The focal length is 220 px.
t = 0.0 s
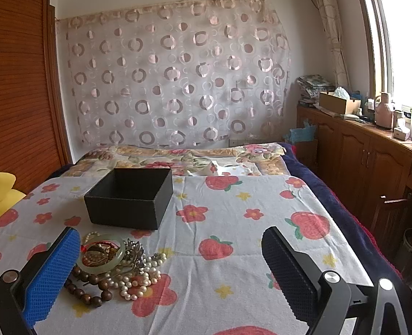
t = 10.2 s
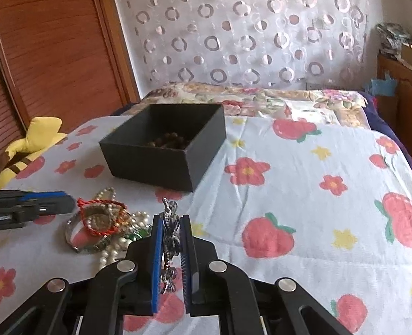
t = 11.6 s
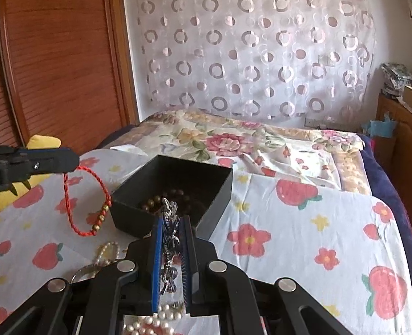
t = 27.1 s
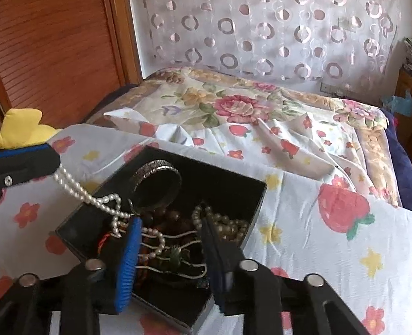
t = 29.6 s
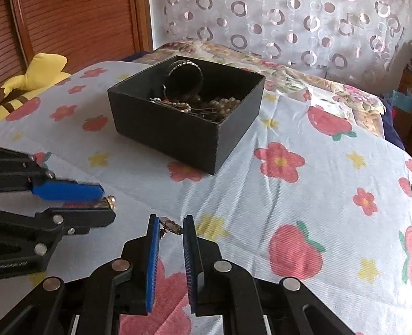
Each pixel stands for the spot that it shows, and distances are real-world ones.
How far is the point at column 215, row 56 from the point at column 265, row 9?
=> 91.3 centimeters
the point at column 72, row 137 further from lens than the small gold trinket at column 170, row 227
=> yes
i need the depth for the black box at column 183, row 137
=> 19.1 centimeters
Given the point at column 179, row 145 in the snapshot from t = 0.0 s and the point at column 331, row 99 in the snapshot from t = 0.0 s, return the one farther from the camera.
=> the point at column 179, row 145 in the snapshot from t = 0.0 s
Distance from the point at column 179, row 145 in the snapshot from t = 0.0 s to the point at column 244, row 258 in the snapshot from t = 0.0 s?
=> 205.1 centimeters
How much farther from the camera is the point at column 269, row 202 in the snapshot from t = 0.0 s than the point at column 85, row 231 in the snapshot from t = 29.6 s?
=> 28.7 centimeters
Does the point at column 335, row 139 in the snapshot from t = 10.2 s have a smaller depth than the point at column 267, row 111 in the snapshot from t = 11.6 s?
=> yes
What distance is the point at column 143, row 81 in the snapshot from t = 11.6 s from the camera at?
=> 218.2 centimeters
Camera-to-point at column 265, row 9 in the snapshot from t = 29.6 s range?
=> 151.0 centimeters
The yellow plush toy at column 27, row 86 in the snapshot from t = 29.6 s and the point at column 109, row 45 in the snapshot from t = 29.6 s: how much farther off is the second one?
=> 48.2 centimeters
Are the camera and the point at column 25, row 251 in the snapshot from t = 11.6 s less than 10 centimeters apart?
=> no
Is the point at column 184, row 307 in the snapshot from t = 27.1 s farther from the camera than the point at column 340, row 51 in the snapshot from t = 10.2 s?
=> no
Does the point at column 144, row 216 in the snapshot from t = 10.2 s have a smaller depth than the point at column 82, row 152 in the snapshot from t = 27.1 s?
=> yes
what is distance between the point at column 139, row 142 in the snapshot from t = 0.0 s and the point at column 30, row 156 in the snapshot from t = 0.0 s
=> 133.1 centimeters
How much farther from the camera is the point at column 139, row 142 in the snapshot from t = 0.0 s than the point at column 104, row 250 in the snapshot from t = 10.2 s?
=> 205.0 centimeters
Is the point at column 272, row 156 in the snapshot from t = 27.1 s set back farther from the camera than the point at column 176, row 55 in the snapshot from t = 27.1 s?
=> no
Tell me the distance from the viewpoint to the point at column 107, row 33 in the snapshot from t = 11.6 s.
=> 105.0 centimeters
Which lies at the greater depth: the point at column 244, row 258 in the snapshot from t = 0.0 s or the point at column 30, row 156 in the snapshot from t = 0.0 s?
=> the point at column 30, row 156 in the snapshot from t = 0.0 s
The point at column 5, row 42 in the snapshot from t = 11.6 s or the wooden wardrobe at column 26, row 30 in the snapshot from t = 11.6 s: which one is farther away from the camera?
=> the wooden wardrobe at column 26, row 30 in the snapshot from t = 11.6 s
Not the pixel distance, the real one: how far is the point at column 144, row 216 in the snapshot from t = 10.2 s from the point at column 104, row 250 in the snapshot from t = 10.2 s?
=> 5.6 centimeters
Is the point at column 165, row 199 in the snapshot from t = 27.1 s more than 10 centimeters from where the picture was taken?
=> yes
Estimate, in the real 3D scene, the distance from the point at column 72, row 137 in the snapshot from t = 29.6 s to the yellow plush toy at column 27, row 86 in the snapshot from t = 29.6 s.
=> 51.1 centimeters
